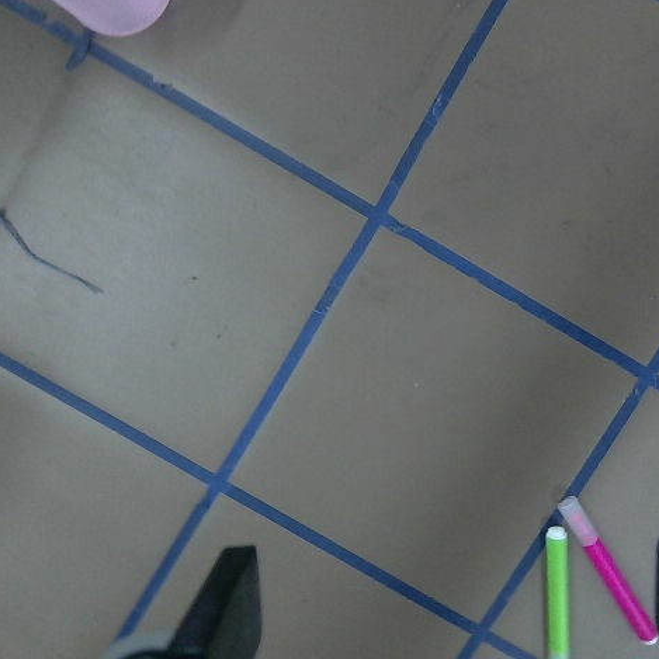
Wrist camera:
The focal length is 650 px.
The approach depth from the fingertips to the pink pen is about 323 millimetres.
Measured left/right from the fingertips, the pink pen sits 118 millimetres right.
